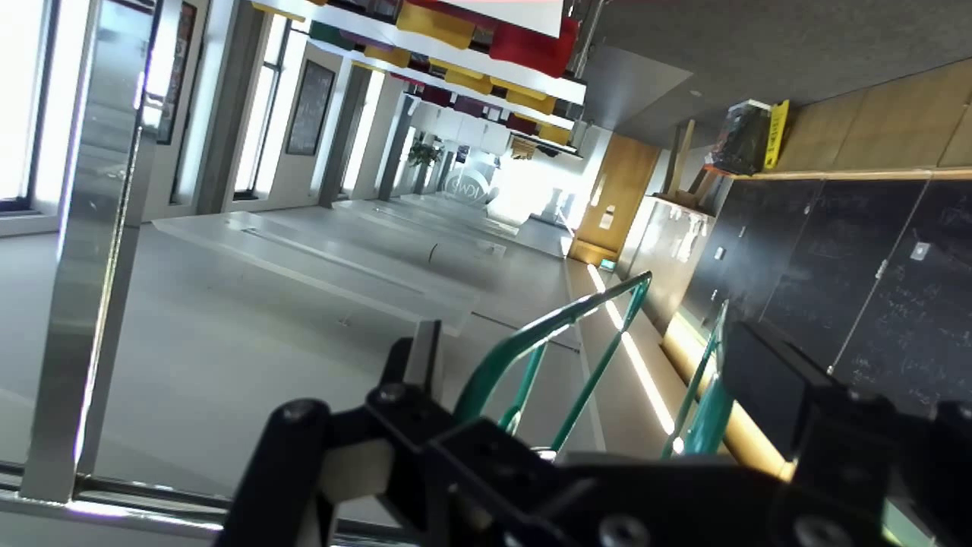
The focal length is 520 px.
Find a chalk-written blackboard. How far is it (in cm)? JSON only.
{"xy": [319, 77], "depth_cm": 649.0}
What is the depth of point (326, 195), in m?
7.105
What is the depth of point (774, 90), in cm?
441.8
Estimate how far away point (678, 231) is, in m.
7.262
